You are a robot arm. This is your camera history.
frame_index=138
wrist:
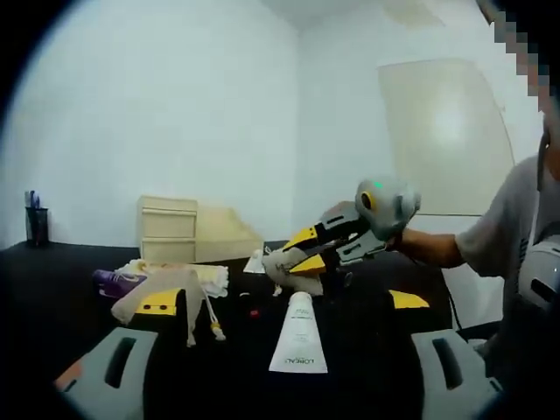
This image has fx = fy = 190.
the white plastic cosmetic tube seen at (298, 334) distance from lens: 139 millimeters
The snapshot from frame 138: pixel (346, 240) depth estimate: 256 millimeters
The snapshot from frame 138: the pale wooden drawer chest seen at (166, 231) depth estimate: 338 millimeters
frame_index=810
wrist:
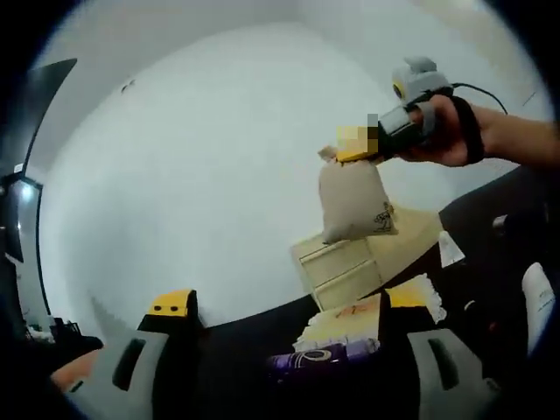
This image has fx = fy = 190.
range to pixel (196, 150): 597 millimeters
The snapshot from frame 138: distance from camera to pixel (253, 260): 419 millimeters
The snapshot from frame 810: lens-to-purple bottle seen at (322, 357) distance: 131 millimeters
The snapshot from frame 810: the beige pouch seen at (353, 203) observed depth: 184 millimeters
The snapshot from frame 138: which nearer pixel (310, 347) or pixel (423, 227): pixel (310, 347)
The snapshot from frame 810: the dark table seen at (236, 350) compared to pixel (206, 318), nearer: the dark table seen at (236, 350)
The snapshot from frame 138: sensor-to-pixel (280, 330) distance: 162 millimeters
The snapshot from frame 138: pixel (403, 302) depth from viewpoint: 76 millimeters
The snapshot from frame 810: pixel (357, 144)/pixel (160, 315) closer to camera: pixel (160, 315)
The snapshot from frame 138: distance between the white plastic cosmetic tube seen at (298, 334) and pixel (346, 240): 157 millimeters
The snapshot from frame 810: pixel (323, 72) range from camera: 701 millimeters
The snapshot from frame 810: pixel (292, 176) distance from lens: 572 millimeters
